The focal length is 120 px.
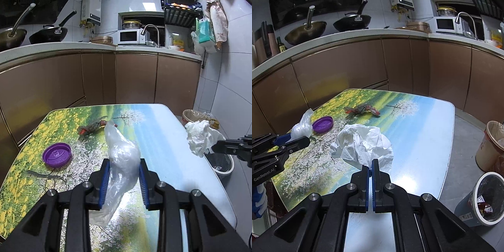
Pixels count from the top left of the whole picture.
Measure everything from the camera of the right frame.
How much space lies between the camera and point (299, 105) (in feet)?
1.804

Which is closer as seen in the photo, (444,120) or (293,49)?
(444,120)

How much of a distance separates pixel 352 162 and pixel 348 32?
2.279 ft

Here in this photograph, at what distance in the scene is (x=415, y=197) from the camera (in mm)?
71

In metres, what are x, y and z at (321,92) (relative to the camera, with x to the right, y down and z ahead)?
(-0.313, -0.191, 0.603)

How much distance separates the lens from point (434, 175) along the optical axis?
21.6 cm

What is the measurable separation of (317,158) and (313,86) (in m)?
0.442

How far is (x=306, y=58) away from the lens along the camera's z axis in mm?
458

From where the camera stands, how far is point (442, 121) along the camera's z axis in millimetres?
344

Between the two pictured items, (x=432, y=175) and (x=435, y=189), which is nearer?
(x=435, y=189)

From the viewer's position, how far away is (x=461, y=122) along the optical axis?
997 millimetres

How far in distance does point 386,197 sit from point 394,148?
22.1cm

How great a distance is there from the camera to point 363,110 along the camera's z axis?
16.49 inches

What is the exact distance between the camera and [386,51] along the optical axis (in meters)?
0.724

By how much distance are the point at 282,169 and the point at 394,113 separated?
366mm

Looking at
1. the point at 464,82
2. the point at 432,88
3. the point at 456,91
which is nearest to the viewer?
the point at 464,82

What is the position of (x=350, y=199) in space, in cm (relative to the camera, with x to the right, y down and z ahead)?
(-1.8, 4.9, 6.7)

